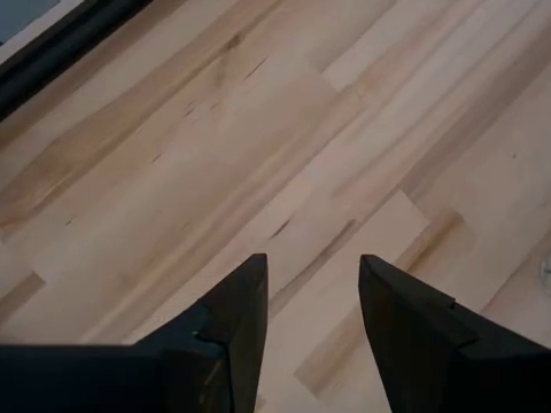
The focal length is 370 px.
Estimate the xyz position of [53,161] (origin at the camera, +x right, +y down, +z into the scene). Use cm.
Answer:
(-16.7, -3.4, 28.3)

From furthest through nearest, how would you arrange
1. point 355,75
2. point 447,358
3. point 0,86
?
point 355,75
point 0,86
point 447,358

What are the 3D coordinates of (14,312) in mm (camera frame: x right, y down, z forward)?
(-190, 77, 271)

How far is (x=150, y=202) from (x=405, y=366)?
25.2 centimetres

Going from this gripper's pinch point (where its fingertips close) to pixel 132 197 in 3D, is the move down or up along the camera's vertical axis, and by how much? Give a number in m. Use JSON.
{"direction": "up", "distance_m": 0.027}

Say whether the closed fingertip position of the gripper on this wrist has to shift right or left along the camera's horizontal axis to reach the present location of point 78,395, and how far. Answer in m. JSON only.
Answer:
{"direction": "left", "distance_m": 0.032}

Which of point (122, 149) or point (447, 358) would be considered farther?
point (122, 149)

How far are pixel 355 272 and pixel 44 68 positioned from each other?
290 millimetres

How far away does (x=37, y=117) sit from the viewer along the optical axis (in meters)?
0.283

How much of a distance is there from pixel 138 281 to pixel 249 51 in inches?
8.19

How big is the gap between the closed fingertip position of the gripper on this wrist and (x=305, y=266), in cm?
20.2

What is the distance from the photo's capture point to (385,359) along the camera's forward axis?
0.088 m

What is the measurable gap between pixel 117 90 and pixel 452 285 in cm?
32.8

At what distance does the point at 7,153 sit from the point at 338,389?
31.7 cm

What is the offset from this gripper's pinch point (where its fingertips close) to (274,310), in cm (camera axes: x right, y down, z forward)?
(-1.3, 6.4, 19.3)

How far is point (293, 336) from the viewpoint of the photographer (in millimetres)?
303

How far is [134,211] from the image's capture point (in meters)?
0.290

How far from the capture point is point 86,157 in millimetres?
287

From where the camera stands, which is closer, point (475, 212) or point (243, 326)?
point (243, 326)

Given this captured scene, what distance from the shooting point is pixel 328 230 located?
314mm

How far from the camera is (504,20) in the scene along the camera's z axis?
357mm

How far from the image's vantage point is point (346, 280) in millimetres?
313

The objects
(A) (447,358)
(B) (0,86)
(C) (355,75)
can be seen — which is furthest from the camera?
(C) (355,75)

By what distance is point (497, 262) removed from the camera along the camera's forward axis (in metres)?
0.337

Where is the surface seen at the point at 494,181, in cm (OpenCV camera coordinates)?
(20.6, -2.3, 34.2)

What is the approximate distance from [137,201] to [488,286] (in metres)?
0.316

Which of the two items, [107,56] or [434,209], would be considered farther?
[434,209]
